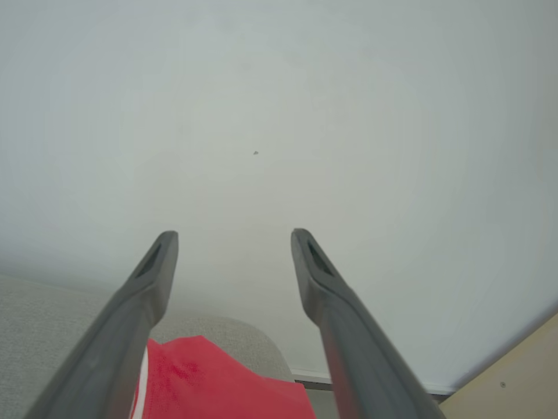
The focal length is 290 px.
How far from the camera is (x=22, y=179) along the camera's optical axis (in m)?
0.35

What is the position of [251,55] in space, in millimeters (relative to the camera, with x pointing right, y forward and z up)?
(-35, 367, 191)

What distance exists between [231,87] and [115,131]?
6.38 inches

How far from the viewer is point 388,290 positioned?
593 millimetres

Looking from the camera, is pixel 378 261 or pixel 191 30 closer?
pixel 191 30

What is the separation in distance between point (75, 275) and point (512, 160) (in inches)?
29.70

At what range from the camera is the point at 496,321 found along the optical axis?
726 mm

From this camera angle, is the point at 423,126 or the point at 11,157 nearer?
the point at 11,157

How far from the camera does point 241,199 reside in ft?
1.45

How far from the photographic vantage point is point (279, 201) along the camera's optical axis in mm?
458

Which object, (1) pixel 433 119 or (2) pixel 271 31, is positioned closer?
(2) pixel 271 31

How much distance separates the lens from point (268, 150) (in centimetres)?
42.0

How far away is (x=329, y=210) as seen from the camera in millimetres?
485

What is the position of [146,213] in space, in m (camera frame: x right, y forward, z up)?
(-0.201, 0.414, -0.005)

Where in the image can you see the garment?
(221,377)

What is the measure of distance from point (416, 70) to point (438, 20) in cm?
6.2

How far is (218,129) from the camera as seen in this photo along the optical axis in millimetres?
392

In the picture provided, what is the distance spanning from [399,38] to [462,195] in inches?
11.28
